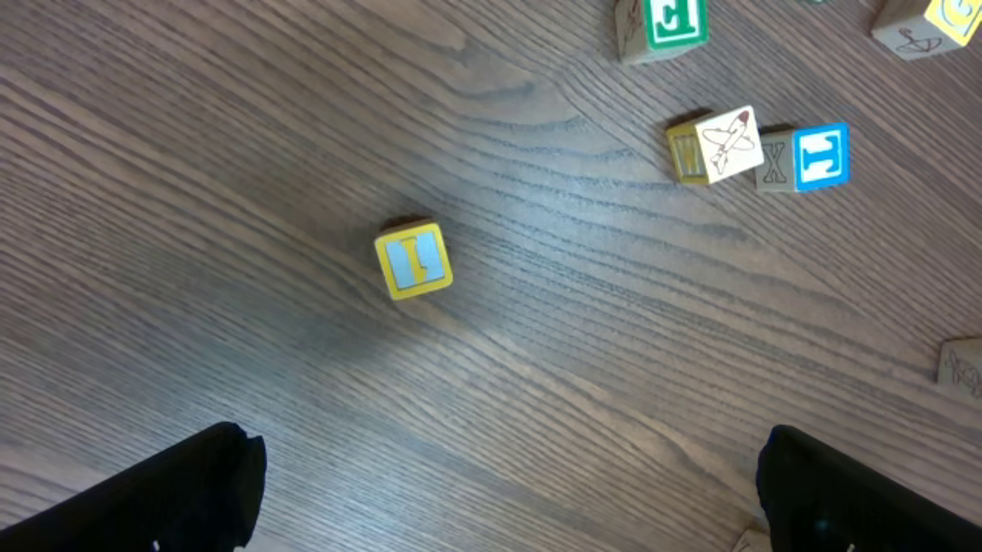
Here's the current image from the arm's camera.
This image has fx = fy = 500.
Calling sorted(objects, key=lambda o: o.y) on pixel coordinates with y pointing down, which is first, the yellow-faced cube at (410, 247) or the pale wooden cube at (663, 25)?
The pale wooden cube.

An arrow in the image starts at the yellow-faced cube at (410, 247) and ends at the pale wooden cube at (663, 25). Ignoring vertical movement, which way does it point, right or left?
Right.

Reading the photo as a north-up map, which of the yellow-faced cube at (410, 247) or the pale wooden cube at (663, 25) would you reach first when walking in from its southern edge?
The yellow-faced cube.

